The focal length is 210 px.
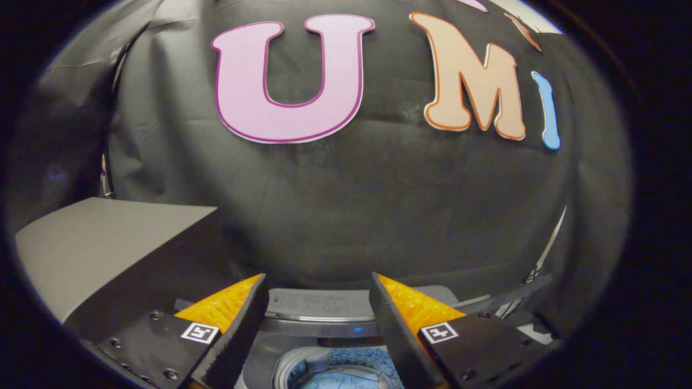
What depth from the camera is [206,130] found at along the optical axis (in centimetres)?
32.4

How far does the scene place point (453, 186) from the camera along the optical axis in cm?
39.9

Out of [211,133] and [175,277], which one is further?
[211,133]

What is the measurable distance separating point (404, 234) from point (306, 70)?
0.401 metres

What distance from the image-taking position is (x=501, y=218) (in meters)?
0.440

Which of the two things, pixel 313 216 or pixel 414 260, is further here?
pixel 414 260

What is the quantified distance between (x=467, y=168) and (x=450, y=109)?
14.3 cm

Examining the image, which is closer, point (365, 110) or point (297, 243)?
point (365, 110)

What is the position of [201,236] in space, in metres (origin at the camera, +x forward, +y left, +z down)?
(0.196, 0.160, 0.054)

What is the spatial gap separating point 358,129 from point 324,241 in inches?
9.74

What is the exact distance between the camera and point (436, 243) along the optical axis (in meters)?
0.438

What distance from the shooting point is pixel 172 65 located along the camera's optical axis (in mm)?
252

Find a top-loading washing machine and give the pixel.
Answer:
(320, 329)

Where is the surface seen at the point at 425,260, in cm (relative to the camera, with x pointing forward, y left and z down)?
(45.0, -18.6, 17.3)

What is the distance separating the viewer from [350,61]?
0.294m

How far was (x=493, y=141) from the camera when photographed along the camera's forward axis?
0.374 meters

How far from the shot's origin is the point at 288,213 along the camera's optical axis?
0.387 meters

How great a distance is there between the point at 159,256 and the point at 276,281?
35.8cm
